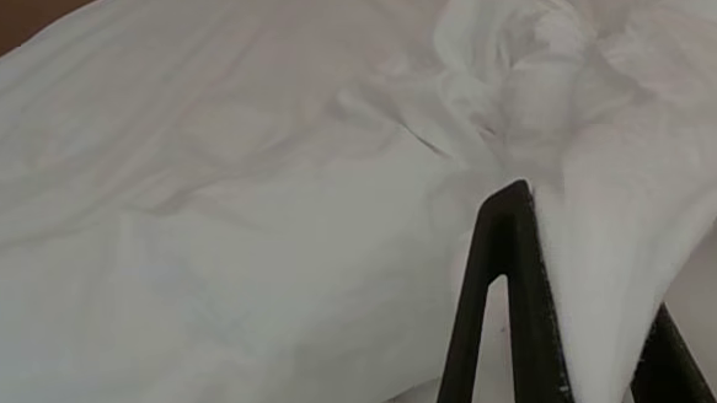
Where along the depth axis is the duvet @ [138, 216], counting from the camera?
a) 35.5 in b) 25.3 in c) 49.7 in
b)
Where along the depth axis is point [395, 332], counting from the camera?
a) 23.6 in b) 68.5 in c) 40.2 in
a)
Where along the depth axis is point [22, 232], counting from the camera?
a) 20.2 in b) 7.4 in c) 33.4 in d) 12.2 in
c)
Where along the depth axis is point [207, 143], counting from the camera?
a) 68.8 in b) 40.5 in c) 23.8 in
b)
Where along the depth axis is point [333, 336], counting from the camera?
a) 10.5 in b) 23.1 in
b)
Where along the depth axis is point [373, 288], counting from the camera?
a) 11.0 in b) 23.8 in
b)
